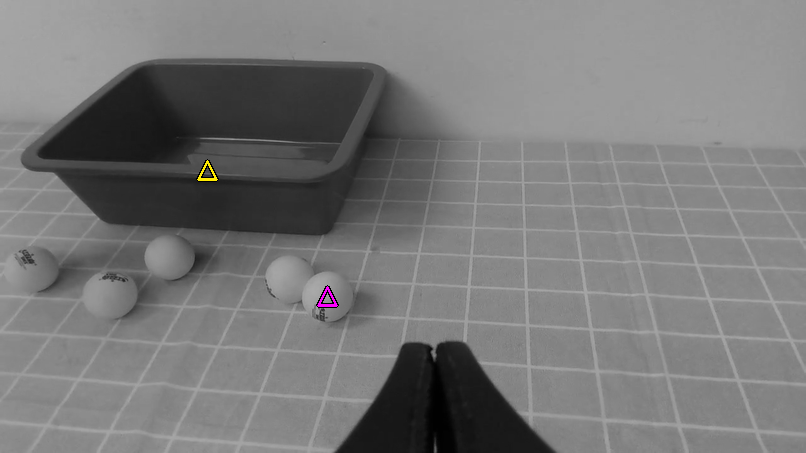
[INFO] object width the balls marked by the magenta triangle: 0.040m
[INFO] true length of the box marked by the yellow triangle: 0.300m
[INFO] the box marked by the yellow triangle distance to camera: 0.487m
